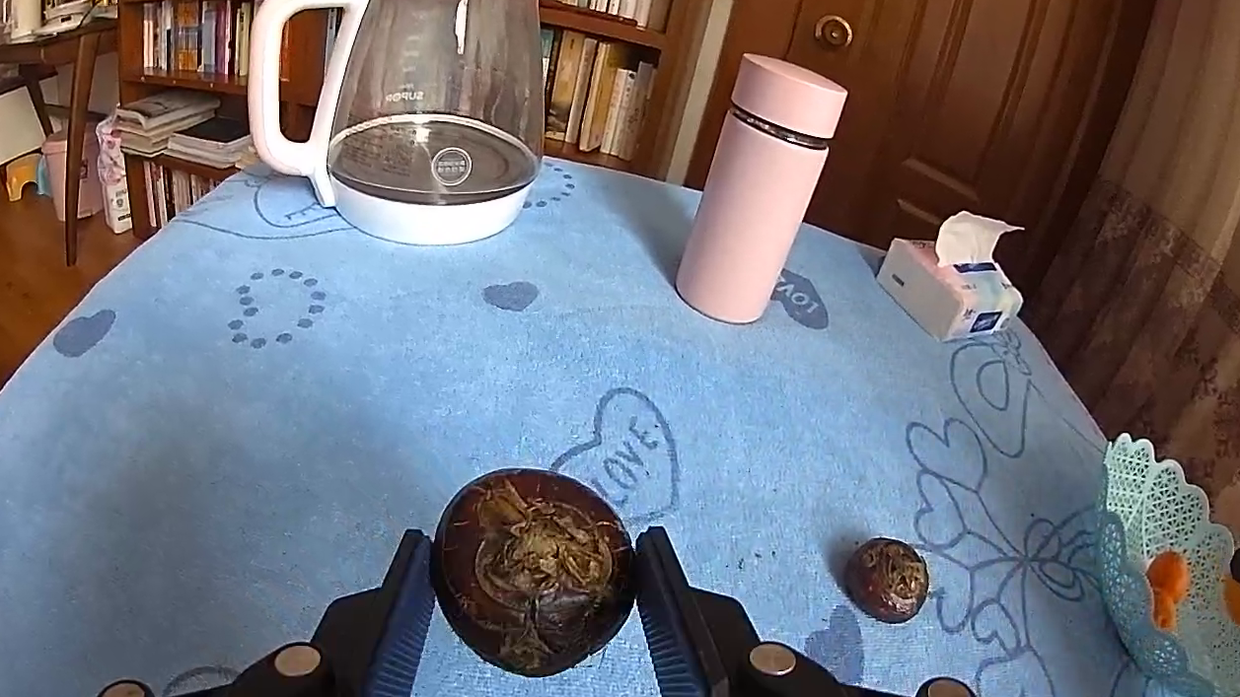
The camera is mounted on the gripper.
Suppose a leash fixed at the camera lets a toy go as far as the pink flask seen at (x=784, y=114) at most. Could the toy get to the dark brown round fruit seen at (x=532, y=555)? Return JSON.
=> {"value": "yes"}
If the dark brown round fruit seen at (x=532, y=555) rolls and bumps the pink flask seen at (x=784, y=114), does the pink flask seen at (x=784, y=114) get pushed right or left as the camera sees it? Return JSON.
=> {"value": "right"}
With pixel x growing to the right, is the x of the dark brown round fruit seen at (x=532, y=555) minus the x of the pink flask seen at (x=784, y=114) positive or negative? Return JSON.
=> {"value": "negative"}
If you crop this photo from the top edge downward, is the dark brown round fruit seen at (x=532, y=555) the last of the two to be cut away, compared with the pink flask seen at (x=784, y=114)? Return JSON.
=> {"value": "yes"}
